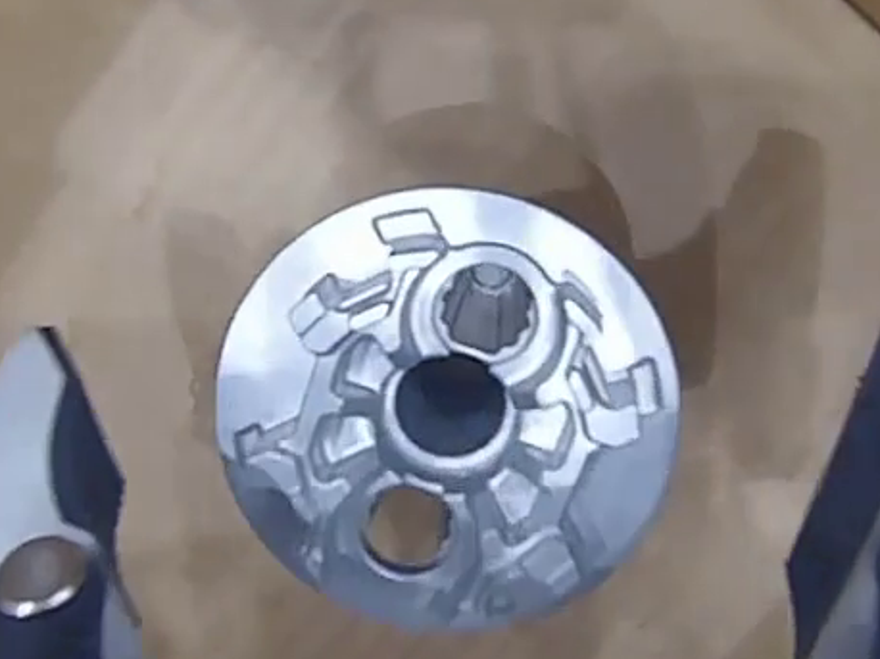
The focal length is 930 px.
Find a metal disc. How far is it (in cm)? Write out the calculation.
Location: (450, 431)
Edge pixels: (218, 409), (677, 409)
Size in pixels = 677 − 218 = 459 px
True size ≈ 6.0 cm
Distance from the camera = focal length × true size ÷ size in pixels = 930 × 6.0 ÷ 459 = 12.2 cm
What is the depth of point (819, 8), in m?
0.16
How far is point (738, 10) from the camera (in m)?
0.16
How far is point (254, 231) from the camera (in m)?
0.17
